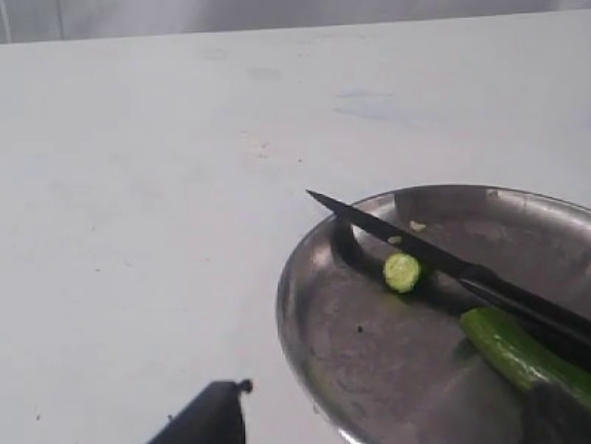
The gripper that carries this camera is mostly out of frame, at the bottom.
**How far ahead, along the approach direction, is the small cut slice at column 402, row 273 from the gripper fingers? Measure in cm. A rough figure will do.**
26 cm

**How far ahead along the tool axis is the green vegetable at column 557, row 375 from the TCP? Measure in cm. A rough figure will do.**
18 cm

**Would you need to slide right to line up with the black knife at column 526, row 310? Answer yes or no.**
yes

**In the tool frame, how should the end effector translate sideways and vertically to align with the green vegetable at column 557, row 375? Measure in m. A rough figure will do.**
0.08 m to the right, 0.10 m down

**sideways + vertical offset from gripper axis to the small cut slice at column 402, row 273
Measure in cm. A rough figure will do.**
1 cm to the right, 8 cm down

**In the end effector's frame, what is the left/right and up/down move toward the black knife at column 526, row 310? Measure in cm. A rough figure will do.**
8 cm to the right, 9 cm down

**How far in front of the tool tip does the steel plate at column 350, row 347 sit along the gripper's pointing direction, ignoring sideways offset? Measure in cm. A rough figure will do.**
21 cm

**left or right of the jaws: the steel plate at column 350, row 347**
left

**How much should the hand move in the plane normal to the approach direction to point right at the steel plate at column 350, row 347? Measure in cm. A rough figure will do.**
1 cm to the left, 10 cm down

